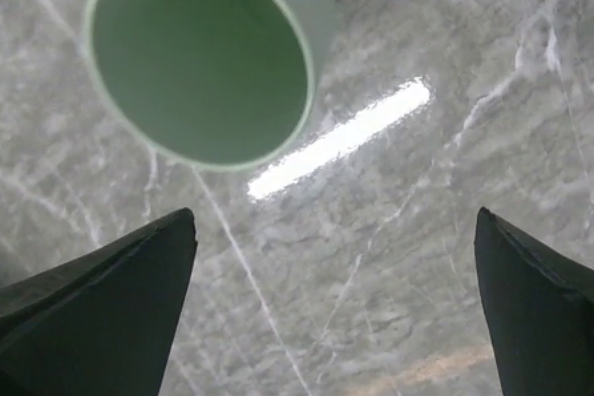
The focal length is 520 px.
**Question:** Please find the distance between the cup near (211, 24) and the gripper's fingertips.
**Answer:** The fingertips are 5.1 in from the cup near (211, 24).

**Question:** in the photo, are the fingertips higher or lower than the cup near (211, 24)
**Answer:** In the photo, the fingertips appear lower than the cup near (211, 24).

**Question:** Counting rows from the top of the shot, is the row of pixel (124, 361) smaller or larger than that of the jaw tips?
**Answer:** The row number is larger for pixel (124, 361).

